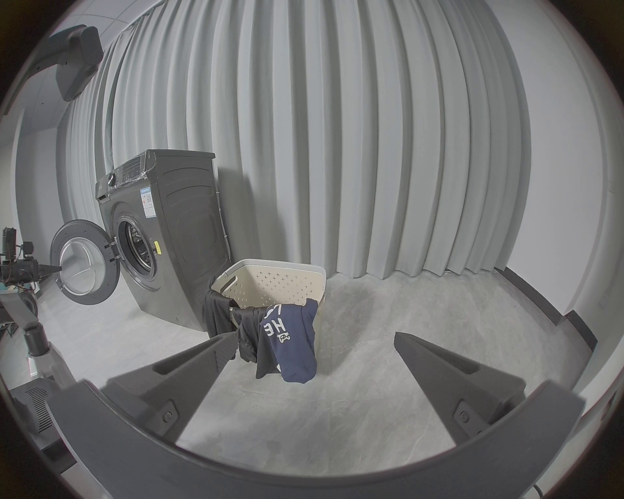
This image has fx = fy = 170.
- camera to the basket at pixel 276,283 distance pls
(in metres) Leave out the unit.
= 0.701
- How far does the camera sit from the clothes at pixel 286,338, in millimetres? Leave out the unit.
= 402
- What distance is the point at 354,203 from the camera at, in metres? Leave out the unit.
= 0.934
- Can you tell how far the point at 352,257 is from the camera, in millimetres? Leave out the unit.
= 1067
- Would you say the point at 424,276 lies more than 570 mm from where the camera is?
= yep
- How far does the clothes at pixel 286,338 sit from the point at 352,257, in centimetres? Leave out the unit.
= 75.8
